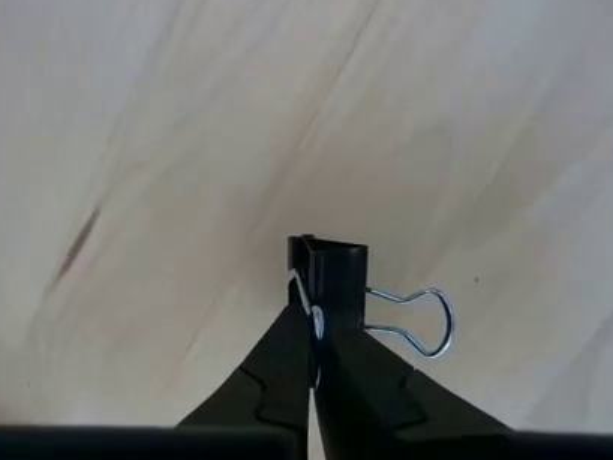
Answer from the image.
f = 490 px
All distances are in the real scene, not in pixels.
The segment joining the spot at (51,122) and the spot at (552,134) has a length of one hundred thirty-one millimetres.
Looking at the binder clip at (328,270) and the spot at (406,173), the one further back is the spot at (406,173).
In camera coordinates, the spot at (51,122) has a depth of one hundred twenty-seven millimetres.
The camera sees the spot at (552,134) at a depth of one hundred twenty-eight millimetres.
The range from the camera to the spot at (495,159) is one hundred twenty-nine millimetres.
